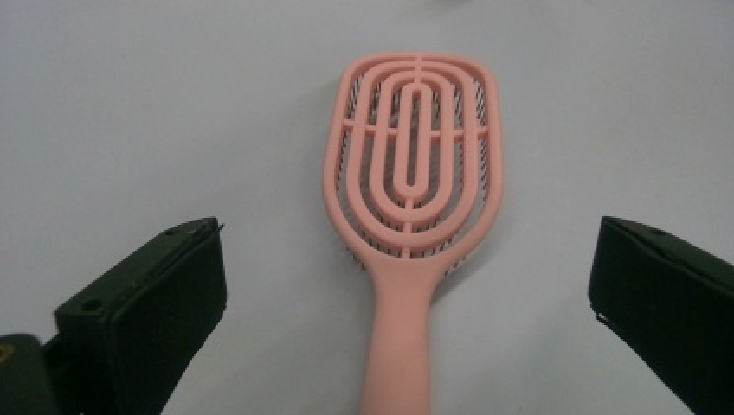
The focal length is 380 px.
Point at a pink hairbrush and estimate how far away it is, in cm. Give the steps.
Position in the image: (414, 159)
Endpoints: (340, 234), (485, 234)
Apparent span = 485 - 340 = 145 px
Physical span ≈ 5.6 cm
Distance = focal length · physical span / apparent span = 380 · 5.6 / 145 = 14.7 cm
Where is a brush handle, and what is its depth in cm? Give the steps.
Position in the image: (395, 393)
Endpoints: (371, 344), (428, 346)
Apparent span = √((428 - 371)² + (346 - 344)²) = 57 px
Physical span ≈ 2.0 cm
Distance = focal length · physical span / apparent span = 380 · 2.0 / 57 = 13.3 cm
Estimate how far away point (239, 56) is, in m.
0.224
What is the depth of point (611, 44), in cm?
24.3
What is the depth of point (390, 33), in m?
0.238
